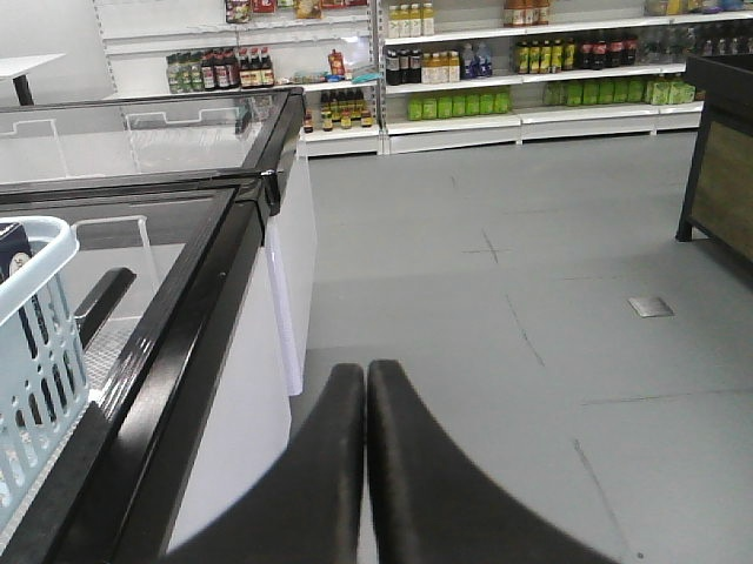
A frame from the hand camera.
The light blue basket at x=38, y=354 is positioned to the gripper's left.
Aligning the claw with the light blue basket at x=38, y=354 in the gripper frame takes 0.224m to the left and 0.144m down.
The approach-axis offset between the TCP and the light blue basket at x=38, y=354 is 0.261m.
